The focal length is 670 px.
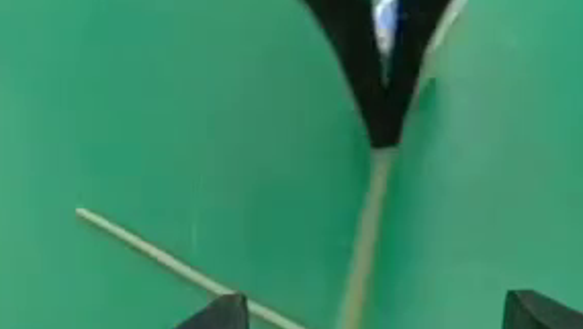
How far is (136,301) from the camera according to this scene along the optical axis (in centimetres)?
31.9

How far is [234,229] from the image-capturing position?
331mm

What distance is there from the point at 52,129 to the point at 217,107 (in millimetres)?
93

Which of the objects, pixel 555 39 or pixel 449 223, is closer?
pixel 449 223

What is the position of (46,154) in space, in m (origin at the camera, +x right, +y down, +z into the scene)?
(-0.133, -0.005, 0.362)

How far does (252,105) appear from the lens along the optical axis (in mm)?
359

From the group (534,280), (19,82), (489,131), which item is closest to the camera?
(534,280)

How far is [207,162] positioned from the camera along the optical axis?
1.142 feet

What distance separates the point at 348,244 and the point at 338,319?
0.038 m

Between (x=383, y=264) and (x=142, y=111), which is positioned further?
(x=142, y=111)

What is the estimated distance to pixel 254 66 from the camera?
370 mm

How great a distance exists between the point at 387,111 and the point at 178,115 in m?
0.162

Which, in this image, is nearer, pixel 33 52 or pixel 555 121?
pixel 555 121

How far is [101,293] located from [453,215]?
0.580 feet

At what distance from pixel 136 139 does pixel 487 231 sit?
0.620 ft

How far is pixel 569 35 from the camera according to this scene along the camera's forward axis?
35.5 centimetres

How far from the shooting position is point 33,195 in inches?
13.83

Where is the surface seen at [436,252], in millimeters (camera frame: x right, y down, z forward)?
(70, 42, 313)

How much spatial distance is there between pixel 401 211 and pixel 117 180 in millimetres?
149

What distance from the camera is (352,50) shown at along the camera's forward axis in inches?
8.41

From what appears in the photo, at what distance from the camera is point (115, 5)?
0.400m

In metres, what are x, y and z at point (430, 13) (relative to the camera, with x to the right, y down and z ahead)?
(0.042, -0.045, 0.203)

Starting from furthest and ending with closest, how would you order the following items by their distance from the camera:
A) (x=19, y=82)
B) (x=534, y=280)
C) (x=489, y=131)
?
1. (x=19, y=82)
2. (x=489, y=131)
3. (x=534, y=280)
